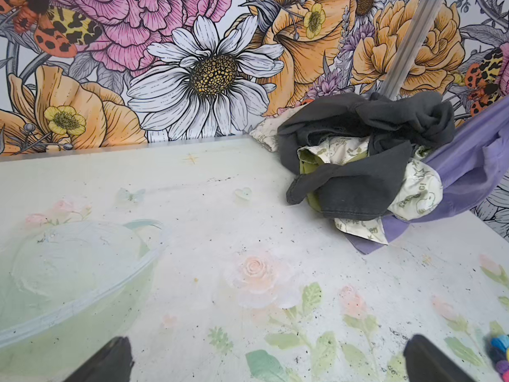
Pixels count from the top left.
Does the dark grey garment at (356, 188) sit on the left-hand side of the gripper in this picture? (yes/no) No
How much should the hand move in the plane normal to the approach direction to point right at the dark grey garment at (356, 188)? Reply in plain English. Move 14.6 cm right and 11.2 cm down.
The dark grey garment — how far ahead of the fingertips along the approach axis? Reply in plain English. The dark grey garment: 35.1 cm.
